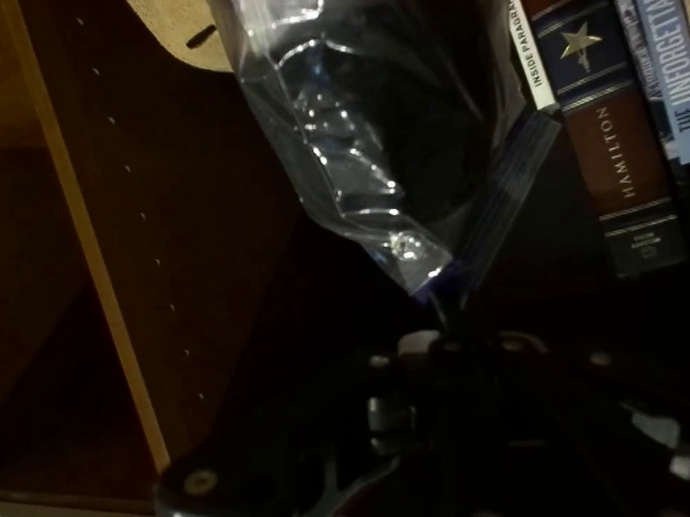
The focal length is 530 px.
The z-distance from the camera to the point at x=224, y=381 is 39 cm.
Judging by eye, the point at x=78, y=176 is 33 cm from the camera.
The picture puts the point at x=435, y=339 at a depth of 13 cm.
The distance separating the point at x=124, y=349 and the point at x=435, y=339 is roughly 26 cm.
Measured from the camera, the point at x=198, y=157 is 40 cm away.
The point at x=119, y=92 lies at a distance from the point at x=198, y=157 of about 7 cm.
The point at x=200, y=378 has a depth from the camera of 37 cm.
